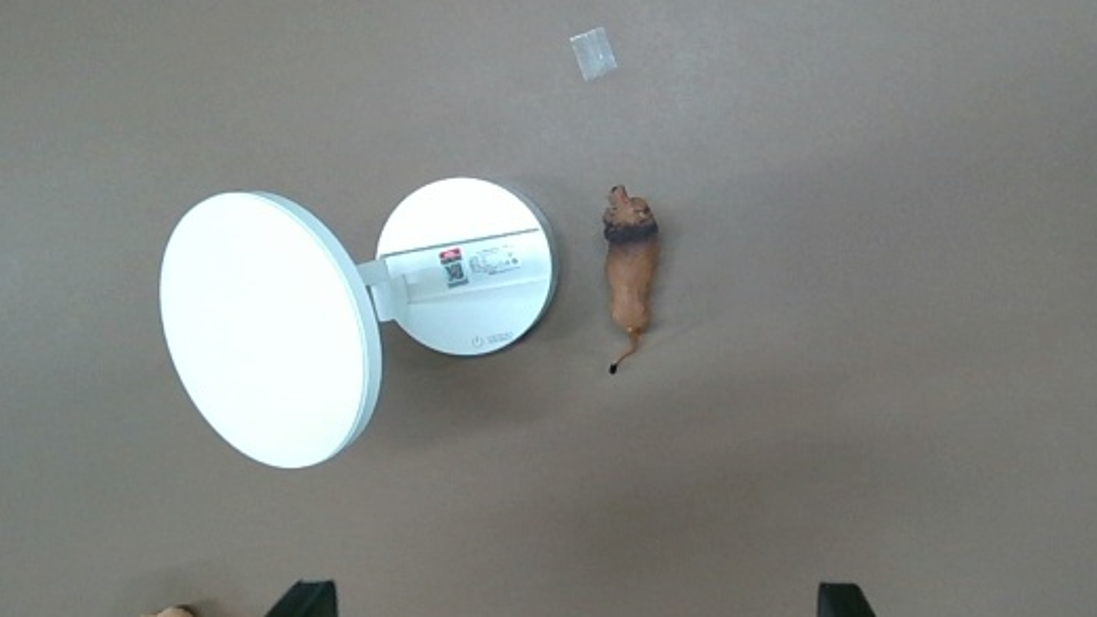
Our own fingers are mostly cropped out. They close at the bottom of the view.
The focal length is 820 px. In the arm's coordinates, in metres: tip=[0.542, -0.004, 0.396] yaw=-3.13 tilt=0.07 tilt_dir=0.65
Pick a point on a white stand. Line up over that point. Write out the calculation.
White stand: pixel (464, 263)
Going straight down, the gripper lands at: (651, 307)
Error right in the picture ≈ -0.124 m
Error up in the picture ≈ 0.034 m
Picture right, in the arm's axes = (cos(yaw), sin(yaw)) = (cos(-3.13), sin(-3.13)) = (-1.000, -0.012)
Picture up, in the arm's axes = (-sin(yaw), cos(yaw)) = (0.012, -1.000)
Move = error right × picture right + error up × picture up = -0.124 × (-1.000, -0.012) + 0.034 × (0.012, -1.000) = (0.124, -0.033) m
Goal = tip + move = (0.542, -0.004) + (0.124, -0.033) = (0.666, -0.037) m
Length of the move = √(0.124² + (-0.033)²) = 0.128 m
Lined up to begin with (within 0.02 m)? 0.128 ≥ 0.02, so no
